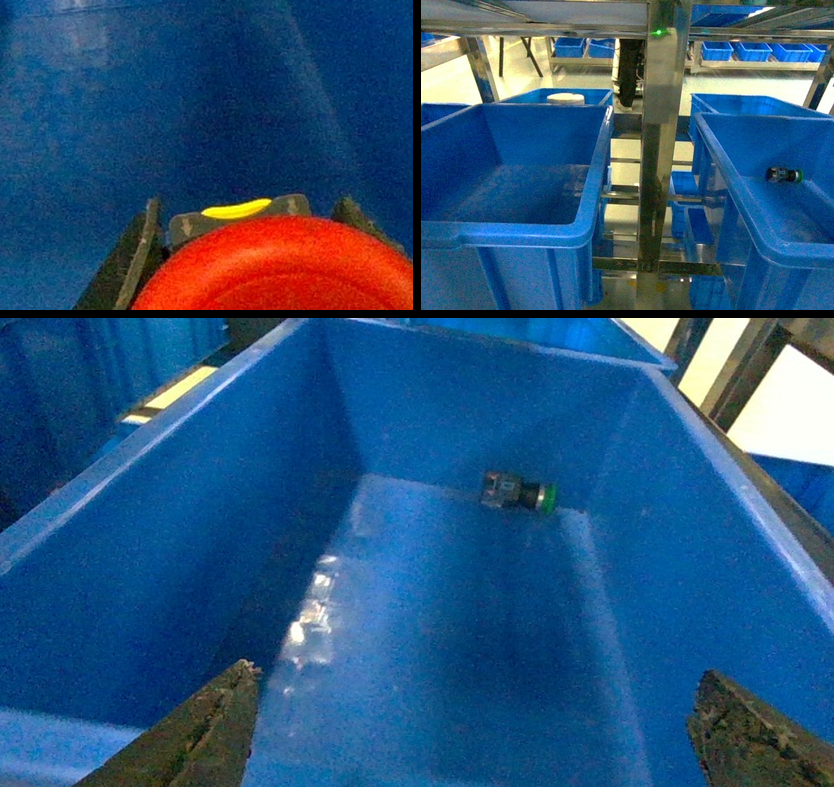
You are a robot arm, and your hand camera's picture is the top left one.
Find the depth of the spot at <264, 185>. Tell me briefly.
The distance between the lens and the spot at <264, 185> is 46.0 cm.
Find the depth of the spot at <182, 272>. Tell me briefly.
The distance between the lens and the spot at <182, 272> is 6.7 cm.
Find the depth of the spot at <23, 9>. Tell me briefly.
The distance between the lens and the spot at <23, 9> is 59.9 cm.
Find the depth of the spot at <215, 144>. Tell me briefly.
The distance between the lens and the spot at <215, 144> is 48.9 cm.
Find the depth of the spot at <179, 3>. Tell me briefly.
The distance between the lens and the spot at <179, 3> is 61.5 cm.
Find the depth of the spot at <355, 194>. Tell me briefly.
The distance between the lens and the spot at <355, 194> is 45.1 cm.
